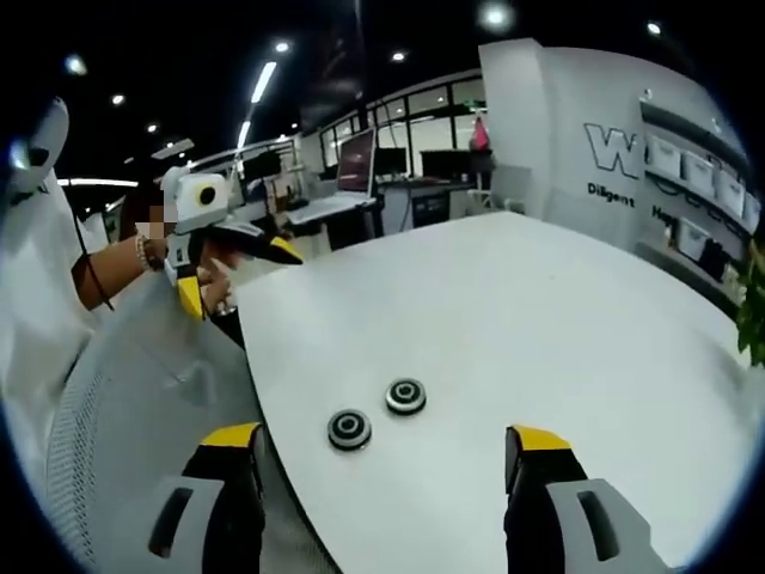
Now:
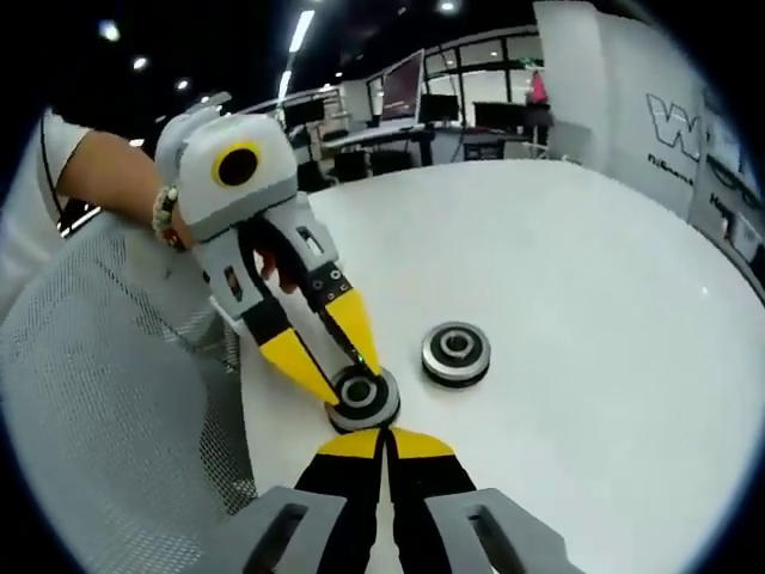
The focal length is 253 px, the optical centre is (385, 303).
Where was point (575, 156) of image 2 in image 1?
[517, 197]
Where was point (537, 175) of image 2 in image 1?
[473, 237]
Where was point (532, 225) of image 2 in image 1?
[461, 294]
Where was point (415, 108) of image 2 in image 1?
[368, 181]
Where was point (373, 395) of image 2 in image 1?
[356, 425]
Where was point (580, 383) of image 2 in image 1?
[488, 405]
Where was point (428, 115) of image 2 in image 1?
[379, 170]
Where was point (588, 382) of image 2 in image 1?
[494, 404]
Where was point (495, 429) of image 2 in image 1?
[433, 436]
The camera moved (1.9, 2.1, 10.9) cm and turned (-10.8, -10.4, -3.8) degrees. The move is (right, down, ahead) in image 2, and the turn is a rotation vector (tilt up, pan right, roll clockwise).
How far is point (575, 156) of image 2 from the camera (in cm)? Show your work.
Match in image 1: (517, 197)
Lens distortion: too large to triangulate
Depth by eye ≈ 138.7 cm
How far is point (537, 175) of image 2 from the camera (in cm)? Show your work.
Match in image 1: (473, 237)
Lens distortion: too large to triangulate
Depth by eye ≈ 48.3 cm
